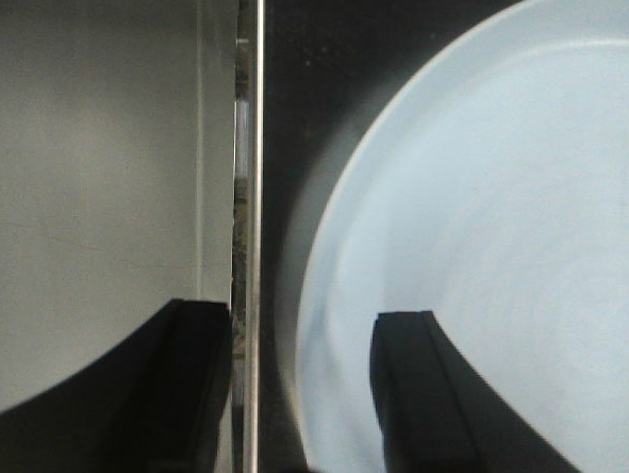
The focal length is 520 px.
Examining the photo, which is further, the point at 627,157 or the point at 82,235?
the point at 82,235

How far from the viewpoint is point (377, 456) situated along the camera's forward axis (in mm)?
150

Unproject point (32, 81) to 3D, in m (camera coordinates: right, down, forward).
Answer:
(-0.448, -0.246, 0.818)

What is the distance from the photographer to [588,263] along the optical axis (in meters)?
0.142

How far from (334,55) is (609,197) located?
0.081m

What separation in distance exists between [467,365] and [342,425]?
0.046 meters

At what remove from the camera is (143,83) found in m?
0.834

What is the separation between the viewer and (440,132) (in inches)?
5.20

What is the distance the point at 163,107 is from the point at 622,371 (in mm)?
805

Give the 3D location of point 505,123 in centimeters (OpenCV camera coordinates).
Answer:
(4.8, -2.9, 13.5)

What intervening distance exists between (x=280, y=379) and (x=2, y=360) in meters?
0.890

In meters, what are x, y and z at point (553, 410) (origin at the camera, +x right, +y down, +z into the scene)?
(0.063, 0.046, 0.142)

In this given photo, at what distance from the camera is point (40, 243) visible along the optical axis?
2.779 feet

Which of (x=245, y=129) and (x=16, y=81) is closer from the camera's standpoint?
(x=245, y=129)

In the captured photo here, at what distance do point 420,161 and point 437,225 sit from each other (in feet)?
0.055

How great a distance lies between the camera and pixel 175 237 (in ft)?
2.850

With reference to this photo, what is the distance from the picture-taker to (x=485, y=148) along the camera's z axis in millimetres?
134

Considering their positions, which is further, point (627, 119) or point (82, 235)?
point (82, 235)

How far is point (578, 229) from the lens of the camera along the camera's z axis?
14.0 cm

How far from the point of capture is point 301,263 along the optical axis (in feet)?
0.430
